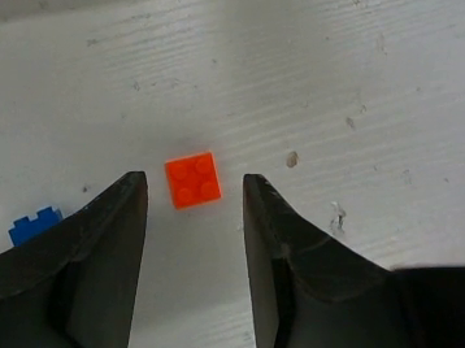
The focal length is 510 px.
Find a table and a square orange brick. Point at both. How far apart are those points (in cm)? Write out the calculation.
Table: pixel (425, 44), depth ≈ 18.3 cm
Square orange brick: pixel (195, 178), depth ≈ 17.0 cm
Gap across the image ≈ 9.5 cm
Depth gap = 18.3 − 17.0 = 1.3 cm
Total distance = √(gap across the image² + depth gap²) = √(9.5² + 1.3²) = 9.6 cm
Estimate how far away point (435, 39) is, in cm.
18.3
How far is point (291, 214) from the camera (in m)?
0.108
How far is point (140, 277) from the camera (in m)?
0.169
